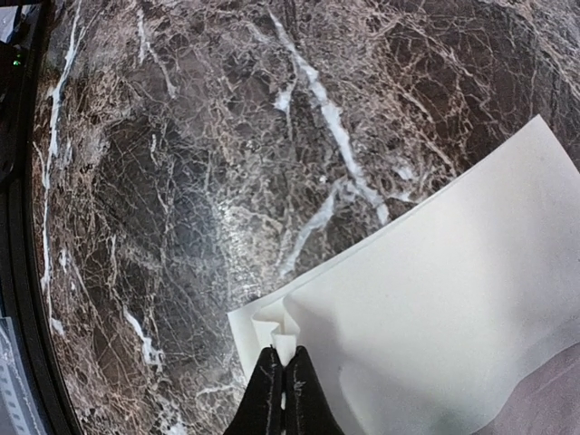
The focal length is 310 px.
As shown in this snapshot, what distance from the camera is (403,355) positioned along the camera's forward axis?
90 mm

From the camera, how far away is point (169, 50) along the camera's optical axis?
0.133 m

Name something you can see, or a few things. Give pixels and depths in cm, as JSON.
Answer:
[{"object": "underwear", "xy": [453, 300], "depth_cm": 8.8}]

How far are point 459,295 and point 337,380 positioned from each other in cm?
5.0

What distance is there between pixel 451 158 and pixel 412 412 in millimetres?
89

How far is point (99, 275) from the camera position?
13.2cm

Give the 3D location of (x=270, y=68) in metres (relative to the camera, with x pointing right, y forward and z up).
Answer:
(-0.004, 0.115, 0.060)

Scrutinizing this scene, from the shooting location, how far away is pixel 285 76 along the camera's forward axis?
11.2 cm

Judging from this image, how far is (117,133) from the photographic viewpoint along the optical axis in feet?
0.449

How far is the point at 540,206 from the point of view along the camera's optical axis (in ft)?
0.265

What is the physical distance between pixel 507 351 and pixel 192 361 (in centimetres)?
11.8

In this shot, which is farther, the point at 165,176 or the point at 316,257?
the point at 165,176

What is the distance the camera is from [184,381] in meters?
0.114

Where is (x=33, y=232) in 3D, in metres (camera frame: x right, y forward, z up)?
(-0.159, 0.155, -0.010)

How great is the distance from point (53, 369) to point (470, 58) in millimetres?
269

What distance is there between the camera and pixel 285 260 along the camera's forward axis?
4.17 inches

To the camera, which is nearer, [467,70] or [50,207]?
[467,70]

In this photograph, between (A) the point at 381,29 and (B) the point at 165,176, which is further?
(B) the point at 165,176
